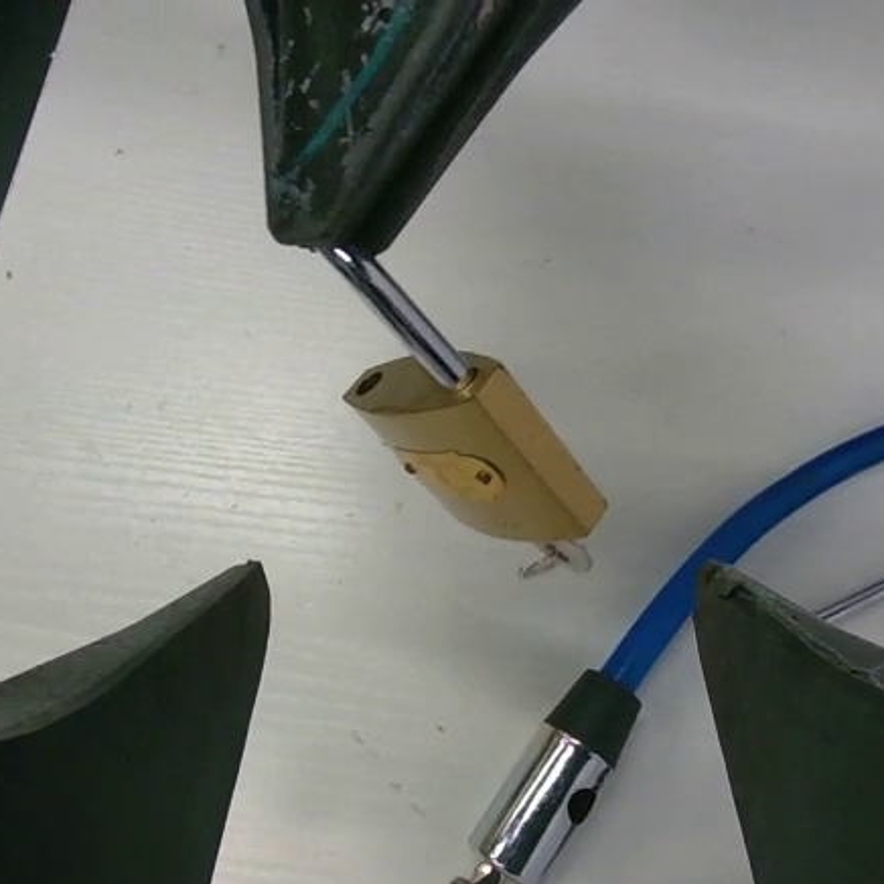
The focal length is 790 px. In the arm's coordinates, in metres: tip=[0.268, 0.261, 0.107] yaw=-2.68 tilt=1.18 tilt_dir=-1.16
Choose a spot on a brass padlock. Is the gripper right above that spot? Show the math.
Brass padlock: pixel (475, 440)
Going straight down, the gripper lands at: (443, 636)
Offset right in the picture ≈ -0.002 m
Offset up in the picture ≈ 0.022 m
Picture right, in the arm's axes = (cos(yaw), sin(yaw)) = (cos(-2.68), sin(-2.68)) = (-0.895, -0.445)
Picture up, in the arm's axes = (-sin(yaw), cos(yaw)) = (0.445, -0.895)
Move = offset right * picture right + offset up * picture up = -0.002 * (-0.895, -0.445) + 0.022 * (0.445, -0.895) = (0.012, -0.019) m
New position = tip + move = (0.268, 0.261) + (0.012, -0.019) = (0.280, 0.242) m
Distance to move = sqrt(0.012^2 + (-0.019)^2) = 0.022 m
Lined up (within 0.02 m)? 0.022 >= 0.02, so no
